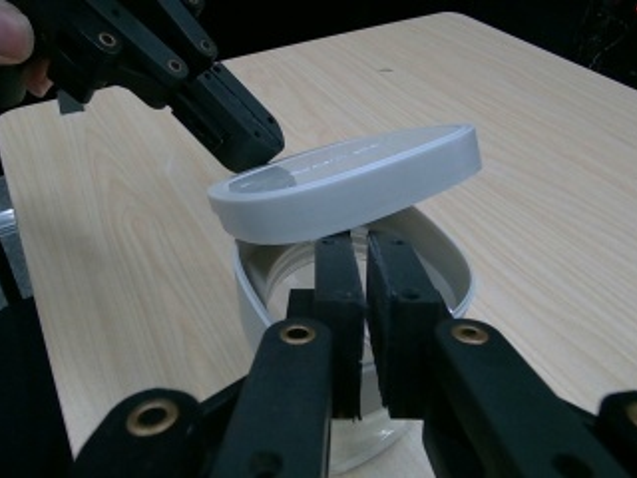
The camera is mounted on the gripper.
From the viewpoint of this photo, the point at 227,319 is 251 mm away.
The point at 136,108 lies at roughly 410 mm from the camera.
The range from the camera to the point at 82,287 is 264 mm.
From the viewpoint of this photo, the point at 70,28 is 131 mm away.
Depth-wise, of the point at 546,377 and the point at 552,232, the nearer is the point at 546,377.
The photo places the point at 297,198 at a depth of 94 mm.
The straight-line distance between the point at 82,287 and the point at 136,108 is 213 mm.
